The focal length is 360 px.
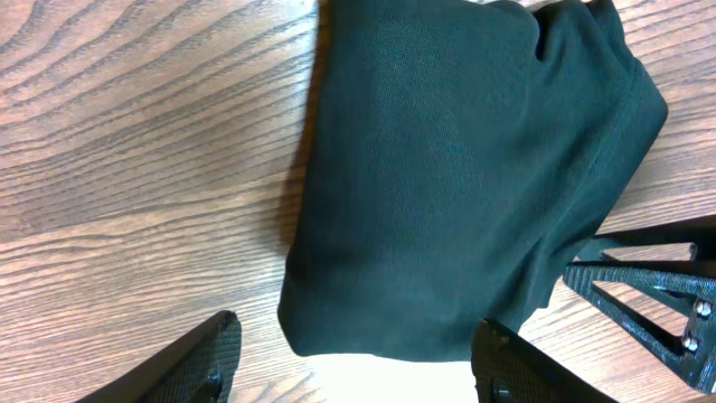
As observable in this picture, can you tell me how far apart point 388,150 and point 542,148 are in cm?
9.3

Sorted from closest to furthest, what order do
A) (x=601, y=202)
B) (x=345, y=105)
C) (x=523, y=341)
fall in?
(x=523, y=341) → (x=345, y=105) → (x=601, y=202)

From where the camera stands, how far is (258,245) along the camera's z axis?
0.237 m

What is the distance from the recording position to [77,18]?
17.5cm

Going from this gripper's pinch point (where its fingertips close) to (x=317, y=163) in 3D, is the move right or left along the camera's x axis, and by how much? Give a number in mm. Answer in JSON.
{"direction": "left", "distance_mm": 22}

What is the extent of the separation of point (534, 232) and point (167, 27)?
0.234 meters

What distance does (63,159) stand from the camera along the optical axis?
19.8 centimetres

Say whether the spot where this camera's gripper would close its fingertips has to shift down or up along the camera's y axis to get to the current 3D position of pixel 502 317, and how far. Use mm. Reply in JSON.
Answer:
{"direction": "down", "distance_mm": 45}

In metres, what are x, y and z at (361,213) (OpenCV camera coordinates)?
(0.001, 0.006, 0.193)

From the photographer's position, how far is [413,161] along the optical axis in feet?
0.622

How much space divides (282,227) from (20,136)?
14.7cm

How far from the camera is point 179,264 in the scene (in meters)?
0.234

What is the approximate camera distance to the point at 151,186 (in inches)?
8.32

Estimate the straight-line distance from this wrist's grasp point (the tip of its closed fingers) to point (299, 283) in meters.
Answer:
0.115

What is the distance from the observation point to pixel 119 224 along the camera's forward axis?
0.714 feet

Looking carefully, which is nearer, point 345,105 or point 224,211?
point 345,105

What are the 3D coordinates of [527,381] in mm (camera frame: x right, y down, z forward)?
(31, 33, 66)

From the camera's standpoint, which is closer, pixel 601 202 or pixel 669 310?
pixel 601 202

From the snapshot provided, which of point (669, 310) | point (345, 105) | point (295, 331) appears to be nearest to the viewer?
point (345, 105)

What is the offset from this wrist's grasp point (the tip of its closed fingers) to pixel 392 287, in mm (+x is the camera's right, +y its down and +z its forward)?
(19, 14, 112)

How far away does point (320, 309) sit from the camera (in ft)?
0.665

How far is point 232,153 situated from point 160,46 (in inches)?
2.54

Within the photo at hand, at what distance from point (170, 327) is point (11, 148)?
0.462 feet

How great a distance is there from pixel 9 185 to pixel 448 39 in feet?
0.815

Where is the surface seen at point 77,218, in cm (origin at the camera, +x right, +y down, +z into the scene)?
(-16.6, 1.0, 21.2)

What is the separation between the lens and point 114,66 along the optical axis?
0.607 feet

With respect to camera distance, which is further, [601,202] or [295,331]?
[601,202]
